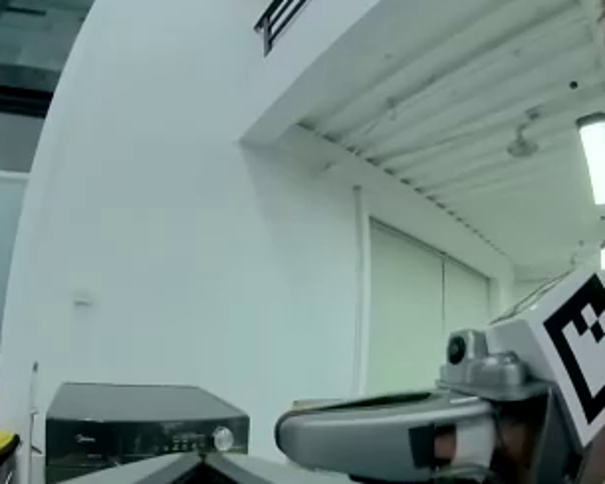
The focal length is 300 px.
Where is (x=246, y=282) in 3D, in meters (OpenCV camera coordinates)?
(-0.319, 0.236, 1.745)

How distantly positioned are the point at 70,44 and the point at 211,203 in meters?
1.750

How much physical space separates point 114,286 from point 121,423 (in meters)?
0.877

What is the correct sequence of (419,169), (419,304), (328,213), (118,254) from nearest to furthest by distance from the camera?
1. (118,254)
2. (328,213)
3. (419,169)
4. (419,304)

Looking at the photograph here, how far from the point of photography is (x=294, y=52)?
1.579 meters

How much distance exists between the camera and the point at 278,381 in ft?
5.689

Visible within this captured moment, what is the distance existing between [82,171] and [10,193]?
1.822 ft

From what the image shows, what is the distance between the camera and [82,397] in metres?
0.668

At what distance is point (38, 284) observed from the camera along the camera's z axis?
1.006m

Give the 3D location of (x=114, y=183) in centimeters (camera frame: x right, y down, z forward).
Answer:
(-94.7, -35.0, 136.9)

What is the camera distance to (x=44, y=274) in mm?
1037

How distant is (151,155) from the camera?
154.6 cm

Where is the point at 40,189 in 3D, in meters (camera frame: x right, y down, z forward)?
(-1.221, -0.329, 1.106)

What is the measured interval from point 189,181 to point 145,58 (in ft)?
3.031

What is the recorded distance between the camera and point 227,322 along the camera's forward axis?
159.9 centimetres

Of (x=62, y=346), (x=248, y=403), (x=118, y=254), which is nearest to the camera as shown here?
(x=62, y=346)

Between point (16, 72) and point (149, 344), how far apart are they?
1.985 metres

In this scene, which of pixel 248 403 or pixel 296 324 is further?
pixel 296 324

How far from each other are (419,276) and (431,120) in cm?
170.0

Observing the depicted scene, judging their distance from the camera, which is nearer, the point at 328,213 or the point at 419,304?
the point at 328,213

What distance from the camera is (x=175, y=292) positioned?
4.738 feet

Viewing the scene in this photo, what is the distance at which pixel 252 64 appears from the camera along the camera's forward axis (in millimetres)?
2253
